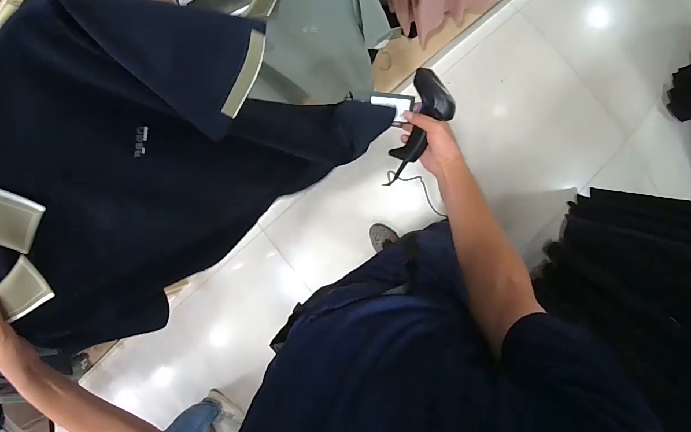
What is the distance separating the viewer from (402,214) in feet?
4.818

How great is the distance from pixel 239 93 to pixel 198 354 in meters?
2.061

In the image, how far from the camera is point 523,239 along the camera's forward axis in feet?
4.661

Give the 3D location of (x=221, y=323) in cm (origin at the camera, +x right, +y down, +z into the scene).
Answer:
(-71.2, 63.2, 189.6)

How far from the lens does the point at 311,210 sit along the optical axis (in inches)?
62.92

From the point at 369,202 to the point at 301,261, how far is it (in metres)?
0.523

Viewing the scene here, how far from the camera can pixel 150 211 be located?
0.415 m

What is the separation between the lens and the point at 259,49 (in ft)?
0.977

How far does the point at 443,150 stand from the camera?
1.860 ft

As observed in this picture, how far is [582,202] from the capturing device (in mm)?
1210

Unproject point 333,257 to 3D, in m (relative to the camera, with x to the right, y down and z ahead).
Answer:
(-0.057, 0.200, 1.709)

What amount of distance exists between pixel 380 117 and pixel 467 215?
22.5cm

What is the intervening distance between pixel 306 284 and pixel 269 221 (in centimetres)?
47.0

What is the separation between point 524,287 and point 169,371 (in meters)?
2.359

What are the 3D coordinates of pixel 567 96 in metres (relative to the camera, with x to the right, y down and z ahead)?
(1.047, -0.531, 1.348)

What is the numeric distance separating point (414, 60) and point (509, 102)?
18.27 inches

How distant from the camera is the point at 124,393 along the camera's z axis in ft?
7.024

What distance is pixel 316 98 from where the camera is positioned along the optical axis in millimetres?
1111
